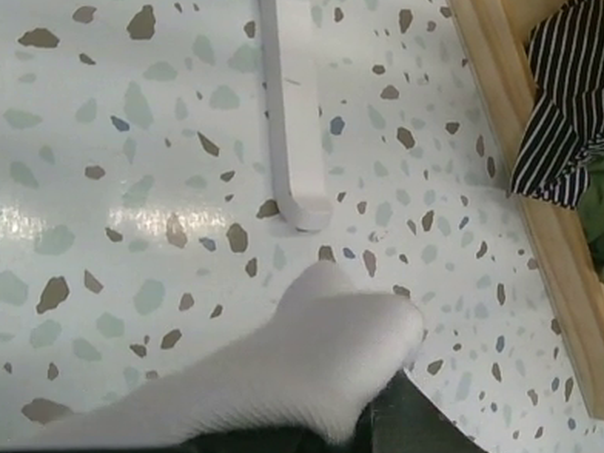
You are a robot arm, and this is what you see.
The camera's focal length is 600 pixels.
<question>Report the depth value at point (373, 164). (in centimeters)</question>
<answer>About 46.5cm.</answer>
<question>Work out whether point (185, 342) or point (600, 22) is the more distant one.</question>
<answer>Point (600, 22).</answer>
<question>depth check: point (54, 22) vs point (230, 62), which is farther</question>
<answer>Point (230, 62).</answer>
<question>Tell me the distance between the camera and point (278, 96). (in centimeters)</question>
<answer>About 40.2cm.</answer>
<question>Is point (333, 228) less than 20cm from the camera?</question>
<answer>No.</answer>
